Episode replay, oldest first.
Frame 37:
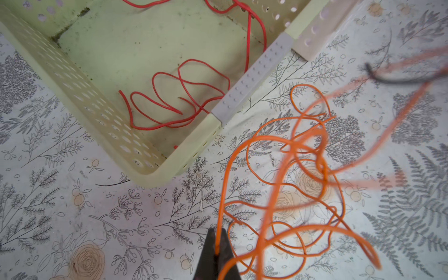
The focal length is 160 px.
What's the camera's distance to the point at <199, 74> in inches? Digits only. 7.9
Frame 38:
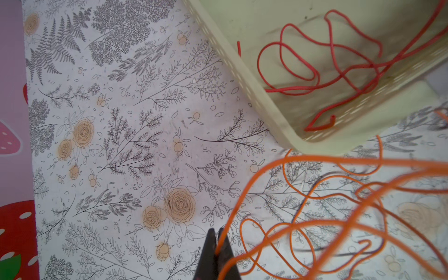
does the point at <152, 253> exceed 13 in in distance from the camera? nope
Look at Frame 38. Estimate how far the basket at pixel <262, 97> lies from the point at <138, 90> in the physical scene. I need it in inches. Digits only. 7.4
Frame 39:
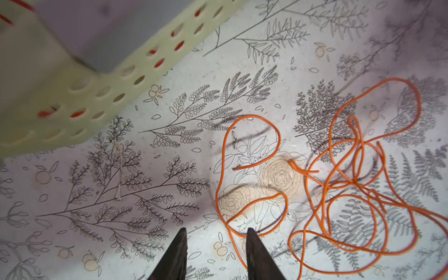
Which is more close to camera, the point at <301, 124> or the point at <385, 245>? point at <301, 124>
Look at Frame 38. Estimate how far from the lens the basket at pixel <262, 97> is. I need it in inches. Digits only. 3.6
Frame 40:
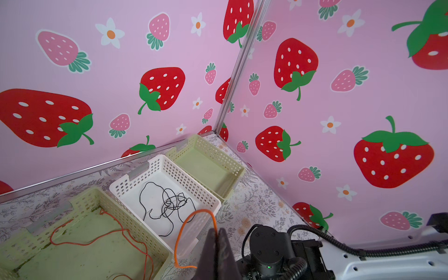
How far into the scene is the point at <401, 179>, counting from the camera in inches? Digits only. 19.5
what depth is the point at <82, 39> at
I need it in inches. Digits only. 14.7
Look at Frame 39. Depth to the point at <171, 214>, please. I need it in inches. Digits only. 4.8
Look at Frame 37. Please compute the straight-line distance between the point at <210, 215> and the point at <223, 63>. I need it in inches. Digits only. 6.9
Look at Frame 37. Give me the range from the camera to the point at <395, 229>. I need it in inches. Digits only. 6.3
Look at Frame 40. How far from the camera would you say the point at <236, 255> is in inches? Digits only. 20.3
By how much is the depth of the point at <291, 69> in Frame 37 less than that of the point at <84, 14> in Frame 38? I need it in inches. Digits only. 2.1
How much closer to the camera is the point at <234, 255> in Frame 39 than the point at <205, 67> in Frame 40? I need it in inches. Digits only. 21.0
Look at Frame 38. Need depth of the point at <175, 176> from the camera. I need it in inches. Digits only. 7.5
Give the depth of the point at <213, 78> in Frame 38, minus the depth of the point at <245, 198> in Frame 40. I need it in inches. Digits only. -19.8
